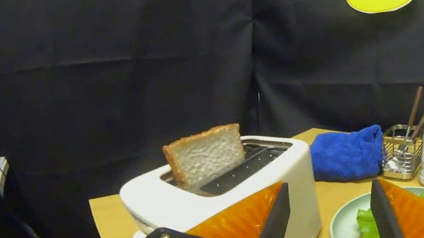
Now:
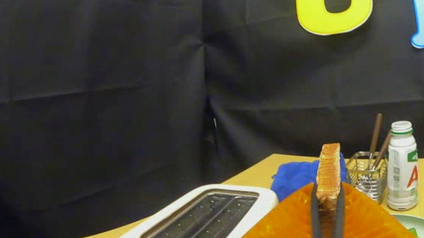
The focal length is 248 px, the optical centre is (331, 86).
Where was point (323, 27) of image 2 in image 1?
[370, 6]
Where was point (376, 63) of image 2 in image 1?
[421, 42]
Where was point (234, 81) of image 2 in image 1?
[281, 57]
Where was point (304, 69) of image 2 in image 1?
[351, 47]
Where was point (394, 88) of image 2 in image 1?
out of view
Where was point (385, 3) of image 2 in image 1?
out of view
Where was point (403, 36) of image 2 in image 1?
out of view
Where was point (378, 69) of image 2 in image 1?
[423, 48]
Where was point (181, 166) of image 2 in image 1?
hidden
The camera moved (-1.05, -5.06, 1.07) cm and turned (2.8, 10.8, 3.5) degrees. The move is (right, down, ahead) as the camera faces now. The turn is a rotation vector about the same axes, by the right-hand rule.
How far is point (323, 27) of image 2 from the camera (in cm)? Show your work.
In image 1: (370, 6)
Lens distortion: too large to triangulate
Depth by eye ≈ 84.4 cm
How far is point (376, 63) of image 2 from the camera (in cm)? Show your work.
In image 1: (421, 42)
Lens distortion: too large to triangulate
Depth by eye ≈ 79.5 cm
